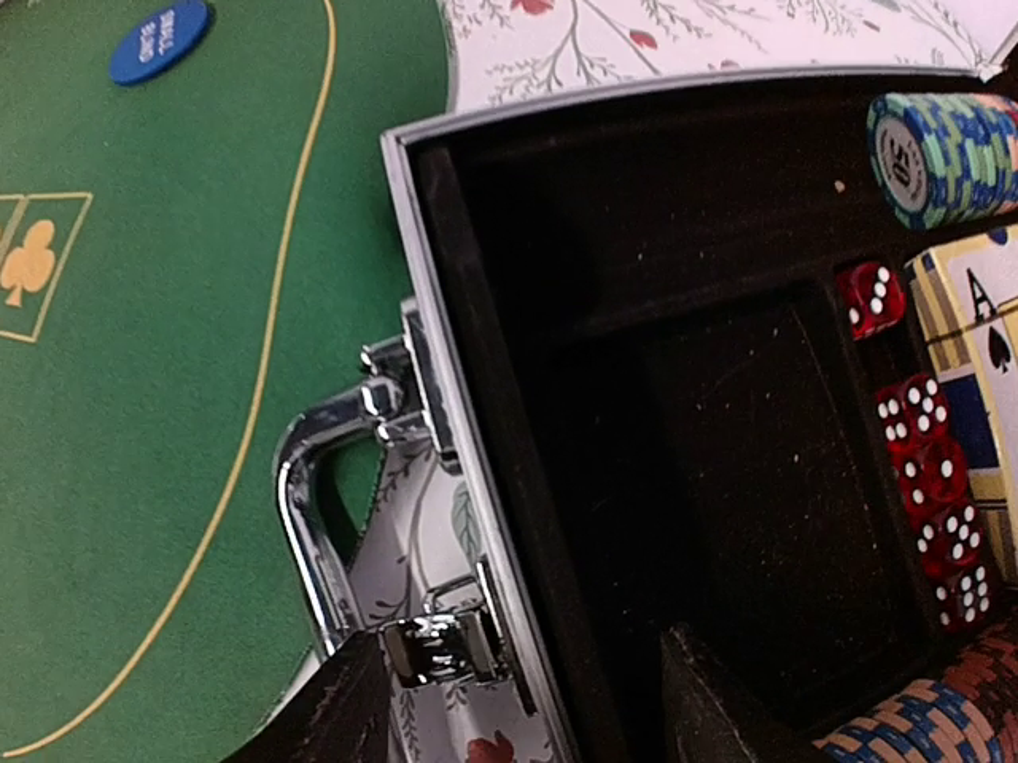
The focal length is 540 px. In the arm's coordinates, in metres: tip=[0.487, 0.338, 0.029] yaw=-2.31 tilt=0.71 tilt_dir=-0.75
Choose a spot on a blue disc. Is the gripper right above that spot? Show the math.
Blue disc: at (167, 35)
Going straight down, the gripper lands at: (518, 656)
Error right in the image: about -0.135 m
Error up in the image: about 0.203 m
Image right, in the arm's axes = (cos(yaw), sin(yaw)) = (cos(-2.31), sin(-2.31)) = (-0.674, -0.739)
Image up, in the arm's axes = (-sin(yaw), cos(yaw)) = (0.739, -0.674)
Move = error right * image right + error up * image up = -0.135 * (-0.674, -0.739) + 0.203 * (0.739, -0.674) = (0.241, -0.037) m
Goal = tip + move = (0.487, 0.338) + (0.241, -0.037) = (0.728, 0.301) m
Distance to move = sqrt(0.241^2 + (-0.037)^2) = 0.244 m
Lined up (within 0.02 m)? 0.244 >= 0.02, so no
